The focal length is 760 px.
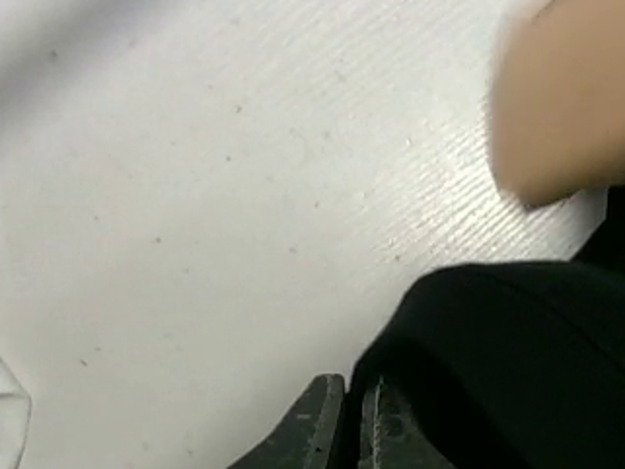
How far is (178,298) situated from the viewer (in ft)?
1.063

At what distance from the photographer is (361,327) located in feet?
1.033

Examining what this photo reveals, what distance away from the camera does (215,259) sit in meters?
0.324

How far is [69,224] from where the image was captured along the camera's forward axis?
332mm

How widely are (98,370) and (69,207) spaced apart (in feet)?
0.230

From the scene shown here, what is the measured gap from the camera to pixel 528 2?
32.1 cm

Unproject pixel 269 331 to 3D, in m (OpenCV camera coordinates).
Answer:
(-0.017, 0.041, 0.318)

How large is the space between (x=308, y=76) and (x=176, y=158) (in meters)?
0.065

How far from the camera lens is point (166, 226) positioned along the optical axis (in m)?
0.328

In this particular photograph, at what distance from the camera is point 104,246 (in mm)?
330

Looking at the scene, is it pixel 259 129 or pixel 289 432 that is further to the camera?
pixel 259 129

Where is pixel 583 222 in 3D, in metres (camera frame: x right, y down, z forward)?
(0.112, -0.005, 0.309)

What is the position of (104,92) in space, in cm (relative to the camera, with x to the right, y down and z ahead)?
(-8.7, -5.9, 33.7)

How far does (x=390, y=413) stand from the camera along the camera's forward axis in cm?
11.6

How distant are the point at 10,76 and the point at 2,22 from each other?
0.024m

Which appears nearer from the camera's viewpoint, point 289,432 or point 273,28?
point 289,432

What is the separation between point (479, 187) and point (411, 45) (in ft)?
0.217

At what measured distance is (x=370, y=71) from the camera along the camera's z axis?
1.068 feet

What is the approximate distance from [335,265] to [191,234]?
0.203ft

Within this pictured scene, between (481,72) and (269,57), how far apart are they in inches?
3.51
